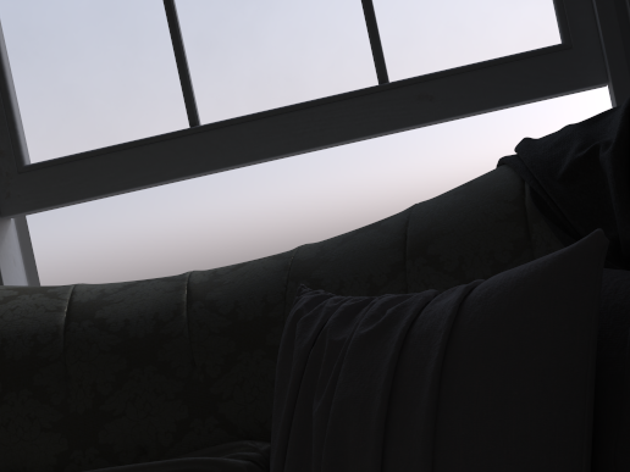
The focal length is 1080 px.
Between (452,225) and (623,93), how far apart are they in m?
0.67

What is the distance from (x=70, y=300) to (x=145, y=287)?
13 centimetres

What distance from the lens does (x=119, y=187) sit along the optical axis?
244 centimetres

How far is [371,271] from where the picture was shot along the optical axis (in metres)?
1.73

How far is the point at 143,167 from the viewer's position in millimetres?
2428

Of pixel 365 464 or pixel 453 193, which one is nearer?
pixel 365 464

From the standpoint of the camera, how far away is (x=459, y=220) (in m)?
1.72

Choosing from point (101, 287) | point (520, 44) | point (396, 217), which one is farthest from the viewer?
point (520, 44)

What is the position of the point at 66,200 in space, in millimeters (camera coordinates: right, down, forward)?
(-542, -76, 2463)

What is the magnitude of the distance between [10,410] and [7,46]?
104cm

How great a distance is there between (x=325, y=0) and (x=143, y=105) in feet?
1.52

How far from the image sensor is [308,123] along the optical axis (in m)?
2.35

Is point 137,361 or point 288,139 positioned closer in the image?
point 137,361

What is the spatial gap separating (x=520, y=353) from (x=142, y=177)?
4.40 ft

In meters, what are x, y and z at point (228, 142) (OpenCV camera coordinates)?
(-0.18, -0.20, 2.39)

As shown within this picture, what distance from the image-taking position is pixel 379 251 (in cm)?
176

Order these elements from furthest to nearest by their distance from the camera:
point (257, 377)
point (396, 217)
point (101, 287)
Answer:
point (101, 287), point (396, 217), point (257, 377)

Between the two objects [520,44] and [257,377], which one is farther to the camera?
[520,44]

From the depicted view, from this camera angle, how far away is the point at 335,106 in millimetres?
2342

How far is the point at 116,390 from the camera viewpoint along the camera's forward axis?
69.3 inches

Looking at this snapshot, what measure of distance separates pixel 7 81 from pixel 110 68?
230 millimetres

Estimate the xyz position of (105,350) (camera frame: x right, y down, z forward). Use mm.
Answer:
(-337, 187, 1800)

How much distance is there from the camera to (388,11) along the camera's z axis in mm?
2347
